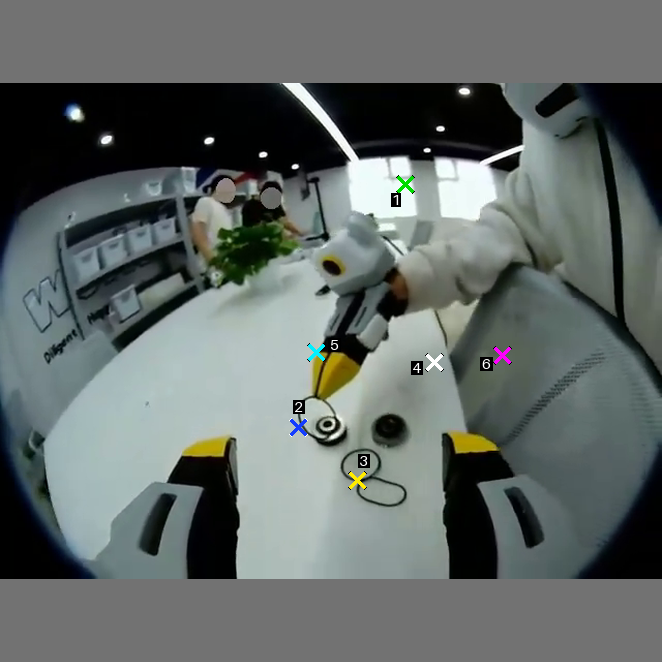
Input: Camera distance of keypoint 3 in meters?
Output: approximately 0.199 m
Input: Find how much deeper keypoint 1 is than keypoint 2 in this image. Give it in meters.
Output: approximately 3.529 m
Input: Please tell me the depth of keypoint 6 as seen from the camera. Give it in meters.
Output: approximately 0.246 m
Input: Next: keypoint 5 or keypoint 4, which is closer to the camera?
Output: keypoint 4
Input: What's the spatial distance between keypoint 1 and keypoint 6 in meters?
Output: approximately 5.061 m
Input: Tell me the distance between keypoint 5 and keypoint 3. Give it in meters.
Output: approximately 0.267 m
